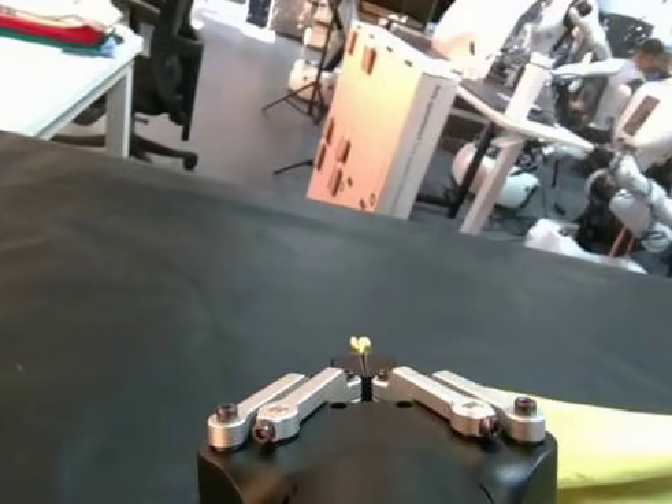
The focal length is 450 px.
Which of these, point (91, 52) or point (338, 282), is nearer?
point (338, 282)

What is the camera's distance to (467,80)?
172.1cm

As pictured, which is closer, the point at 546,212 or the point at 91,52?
the point at 91,52

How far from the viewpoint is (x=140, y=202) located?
17.83 inches

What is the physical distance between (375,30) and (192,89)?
0.792 metres

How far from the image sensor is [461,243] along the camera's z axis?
0.590 metres

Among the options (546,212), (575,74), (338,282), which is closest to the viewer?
(338,282)

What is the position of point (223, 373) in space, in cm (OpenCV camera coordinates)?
(-7.9, 8.5, 31.7)

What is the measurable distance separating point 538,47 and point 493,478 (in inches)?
121.41

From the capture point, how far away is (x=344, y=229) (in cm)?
52.7

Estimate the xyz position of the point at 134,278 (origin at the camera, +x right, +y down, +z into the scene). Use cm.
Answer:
(-16.3, 2.2, 36.5)

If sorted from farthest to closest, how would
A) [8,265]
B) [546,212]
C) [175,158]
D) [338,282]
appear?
[546,212], [175,158], [338,282], [8,265]

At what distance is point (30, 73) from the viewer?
25.00 inches

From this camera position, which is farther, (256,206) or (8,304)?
(256,206)

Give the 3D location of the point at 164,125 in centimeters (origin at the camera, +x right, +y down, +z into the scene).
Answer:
(-95.8, -70.9, 253.1)

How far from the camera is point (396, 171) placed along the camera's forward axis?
1.231 metres

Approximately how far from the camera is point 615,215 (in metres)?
2.040

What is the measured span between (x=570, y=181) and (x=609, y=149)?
8.338ft

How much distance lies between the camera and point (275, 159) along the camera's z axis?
2.656 metres

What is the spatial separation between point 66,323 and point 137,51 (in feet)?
2.622

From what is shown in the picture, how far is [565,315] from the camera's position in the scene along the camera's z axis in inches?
20.35

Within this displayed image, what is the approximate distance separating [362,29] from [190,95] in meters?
0.745

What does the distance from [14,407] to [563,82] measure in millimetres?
3090
